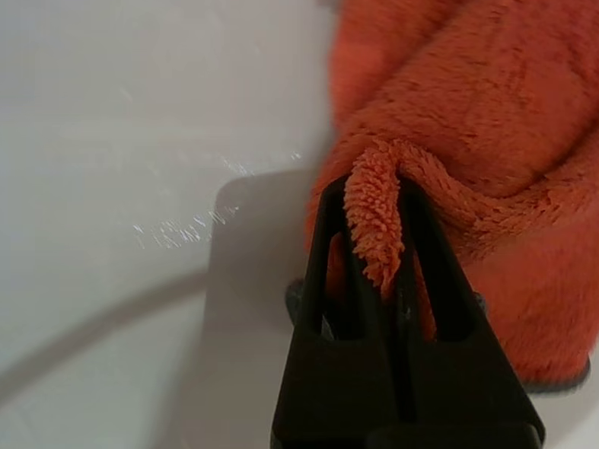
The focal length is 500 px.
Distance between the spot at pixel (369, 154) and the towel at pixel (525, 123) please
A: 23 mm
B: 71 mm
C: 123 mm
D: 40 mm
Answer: D
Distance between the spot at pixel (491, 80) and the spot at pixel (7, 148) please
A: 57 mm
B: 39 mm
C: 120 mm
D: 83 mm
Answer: C
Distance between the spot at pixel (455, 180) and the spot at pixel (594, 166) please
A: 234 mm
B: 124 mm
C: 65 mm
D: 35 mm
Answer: D
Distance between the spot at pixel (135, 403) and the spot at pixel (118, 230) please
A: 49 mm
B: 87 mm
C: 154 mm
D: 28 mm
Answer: A
